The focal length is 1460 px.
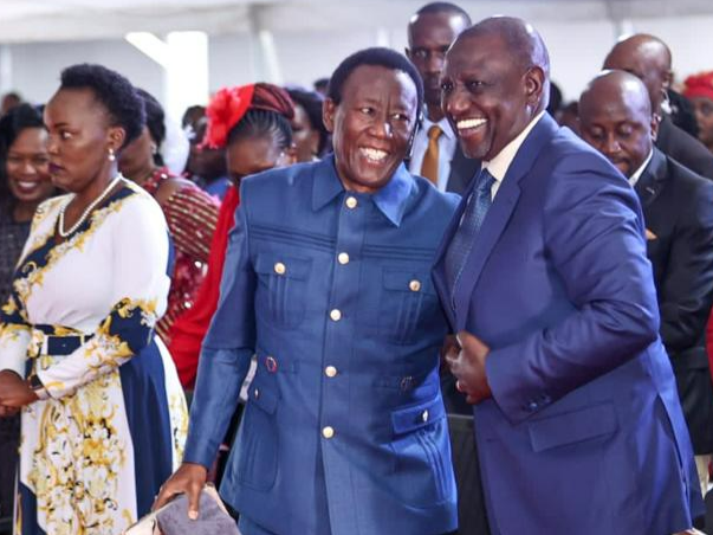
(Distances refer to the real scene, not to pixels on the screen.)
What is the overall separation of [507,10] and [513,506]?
11.7 metres

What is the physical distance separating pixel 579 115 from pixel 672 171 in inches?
12.9

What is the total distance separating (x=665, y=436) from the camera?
291 cm

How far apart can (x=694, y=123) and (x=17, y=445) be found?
2954 millimetres

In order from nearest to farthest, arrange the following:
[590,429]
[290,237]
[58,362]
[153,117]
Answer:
[590,429], [290,237], [58,362], [153,117]

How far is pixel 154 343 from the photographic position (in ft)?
14.4

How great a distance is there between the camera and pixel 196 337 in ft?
15.9

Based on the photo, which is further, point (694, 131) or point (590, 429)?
point (694, 131)

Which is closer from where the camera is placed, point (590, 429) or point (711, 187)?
point (590, 429)

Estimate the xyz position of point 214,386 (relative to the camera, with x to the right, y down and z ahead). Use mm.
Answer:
(-331, 277, 3401)

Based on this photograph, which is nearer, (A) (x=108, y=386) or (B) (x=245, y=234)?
(B) (x=245, y=234)

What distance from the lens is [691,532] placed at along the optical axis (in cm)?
299

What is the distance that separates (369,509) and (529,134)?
0.92 m

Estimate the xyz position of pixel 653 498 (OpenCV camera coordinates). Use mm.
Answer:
(586, 456, 2872)

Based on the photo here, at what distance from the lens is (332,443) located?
3299 mm

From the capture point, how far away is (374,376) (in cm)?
332

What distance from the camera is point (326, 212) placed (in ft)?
11.2

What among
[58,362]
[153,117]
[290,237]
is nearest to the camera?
[290,237]

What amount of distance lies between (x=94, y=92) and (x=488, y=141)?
5.44 ft

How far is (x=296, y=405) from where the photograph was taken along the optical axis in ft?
10.9

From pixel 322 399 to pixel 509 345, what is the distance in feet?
1.96

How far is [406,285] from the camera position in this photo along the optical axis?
3.34 meters

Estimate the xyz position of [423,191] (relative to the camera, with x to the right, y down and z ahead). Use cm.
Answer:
(16, -18, 351)
